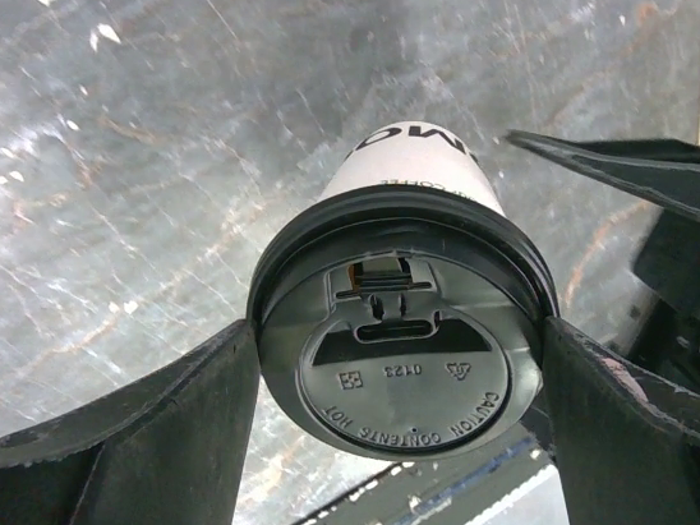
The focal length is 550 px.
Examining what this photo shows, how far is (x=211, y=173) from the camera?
0.926 ft

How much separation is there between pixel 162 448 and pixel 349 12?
24.7 centimetres

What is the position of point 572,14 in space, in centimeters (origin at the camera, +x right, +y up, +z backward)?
(14.1, 15.7, -33.5)

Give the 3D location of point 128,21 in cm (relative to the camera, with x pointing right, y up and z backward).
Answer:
(-9.3, 10.2, -24.4)

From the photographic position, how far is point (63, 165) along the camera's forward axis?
255 mm

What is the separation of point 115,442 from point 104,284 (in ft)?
0.733

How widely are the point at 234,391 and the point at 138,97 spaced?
18.1 centimetres

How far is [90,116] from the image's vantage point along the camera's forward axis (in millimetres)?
252

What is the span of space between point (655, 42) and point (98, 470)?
432 mm

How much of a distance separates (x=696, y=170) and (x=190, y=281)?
239mm

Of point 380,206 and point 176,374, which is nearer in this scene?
point 176,374

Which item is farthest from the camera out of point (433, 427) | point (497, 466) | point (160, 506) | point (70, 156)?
point (497, 466)

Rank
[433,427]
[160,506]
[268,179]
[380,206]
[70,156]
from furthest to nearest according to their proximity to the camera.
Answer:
[268,179] → [70,156] → [433,427] → [380,206] → [160,506]

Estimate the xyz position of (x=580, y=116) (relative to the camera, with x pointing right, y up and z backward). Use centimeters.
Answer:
(16.0, 10.1, -36.8)

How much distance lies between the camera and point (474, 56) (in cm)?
31.7

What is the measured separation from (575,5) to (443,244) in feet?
0.916

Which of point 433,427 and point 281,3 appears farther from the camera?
point 281,3

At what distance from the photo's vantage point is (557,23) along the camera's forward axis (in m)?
0.332

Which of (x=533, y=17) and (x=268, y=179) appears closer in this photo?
(x=268, y=179)

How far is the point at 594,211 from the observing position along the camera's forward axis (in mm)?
410

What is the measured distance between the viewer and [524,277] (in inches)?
5.50

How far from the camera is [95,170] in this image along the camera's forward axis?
261mm

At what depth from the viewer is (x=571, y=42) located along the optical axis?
34.2cm
